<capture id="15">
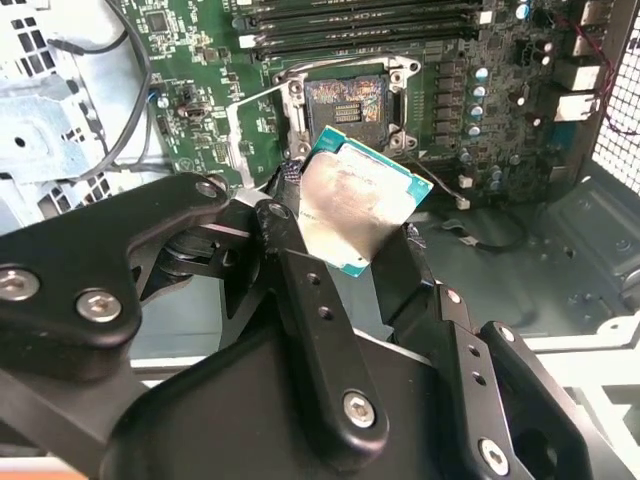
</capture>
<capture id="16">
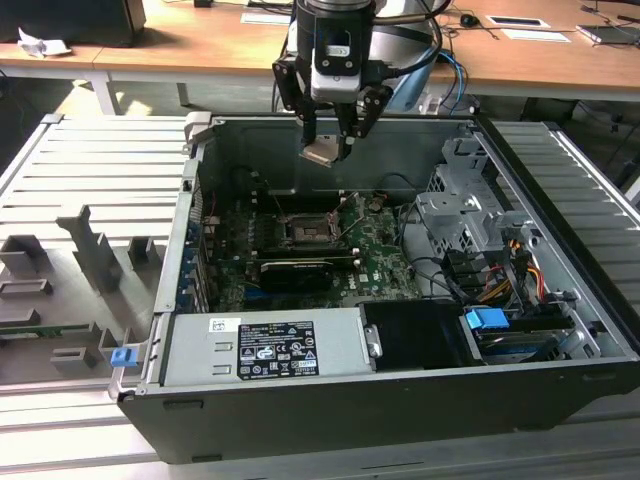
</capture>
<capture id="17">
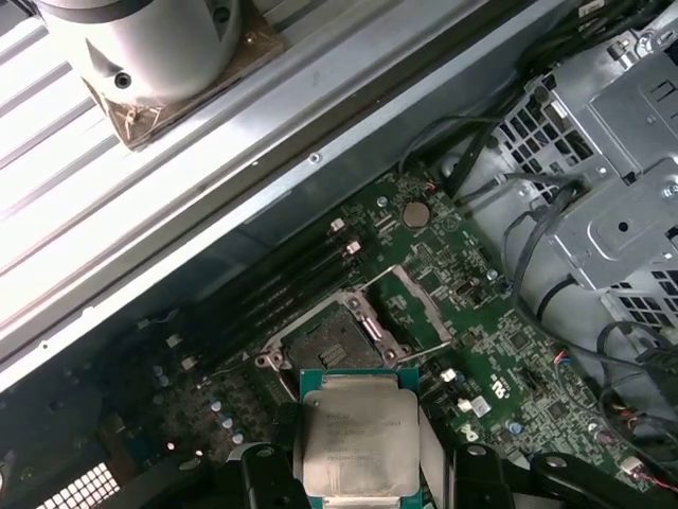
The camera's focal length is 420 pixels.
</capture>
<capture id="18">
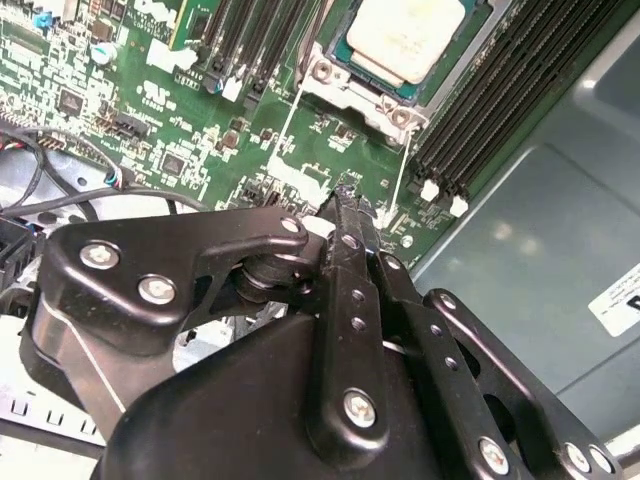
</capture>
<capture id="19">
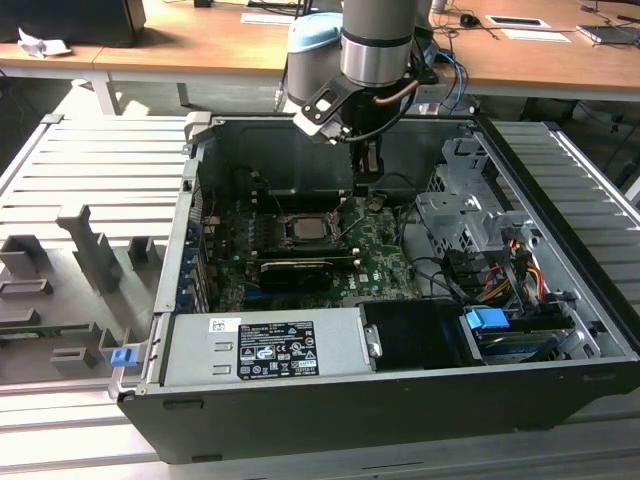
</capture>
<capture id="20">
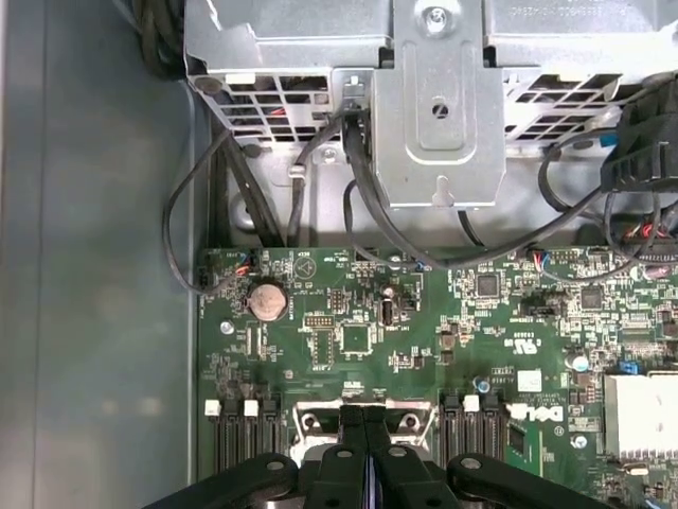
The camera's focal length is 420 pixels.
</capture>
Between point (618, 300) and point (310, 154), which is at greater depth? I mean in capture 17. Point (618, 300).
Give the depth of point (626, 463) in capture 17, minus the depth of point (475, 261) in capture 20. 7.8 cm.
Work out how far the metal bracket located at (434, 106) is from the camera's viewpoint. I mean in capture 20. 15.7 cm.
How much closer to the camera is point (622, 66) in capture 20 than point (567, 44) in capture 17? 8.6 cm.
